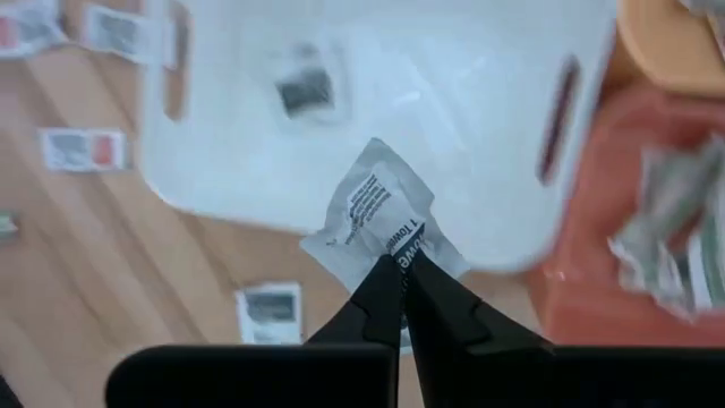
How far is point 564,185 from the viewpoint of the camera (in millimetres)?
167

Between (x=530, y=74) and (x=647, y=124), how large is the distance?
0.231 feet

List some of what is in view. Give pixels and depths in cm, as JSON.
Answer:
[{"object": "white packet", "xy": [380, 215], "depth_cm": 10.6}]

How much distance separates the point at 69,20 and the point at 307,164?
192mm

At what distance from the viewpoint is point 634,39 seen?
21.3 centimetres

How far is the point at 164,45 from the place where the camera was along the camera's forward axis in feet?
0.799

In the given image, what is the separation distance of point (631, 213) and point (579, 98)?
10.8 cm

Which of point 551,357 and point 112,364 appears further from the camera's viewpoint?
point 112,364

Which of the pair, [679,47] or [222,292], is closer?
[679,47]

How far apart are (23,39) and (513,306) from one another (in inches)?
15.13

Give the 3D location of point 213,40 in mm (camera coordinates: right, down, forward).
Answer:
(-98, -107, 238)

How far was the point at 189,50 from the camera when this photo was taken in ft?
0.794

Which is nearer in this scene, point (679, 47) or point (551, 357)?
point (551, 357)

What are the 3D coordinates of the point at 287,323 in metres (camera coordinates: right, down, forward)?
(-0.056, 0.087, 0.267)

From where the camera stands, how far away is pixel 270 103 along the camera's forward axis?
23.8 cm

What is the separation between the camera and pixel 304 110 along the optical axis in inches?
9.25

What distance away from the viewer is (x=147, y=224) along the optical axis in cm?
26.7

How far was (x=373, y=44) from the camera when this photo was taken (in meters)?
0.224
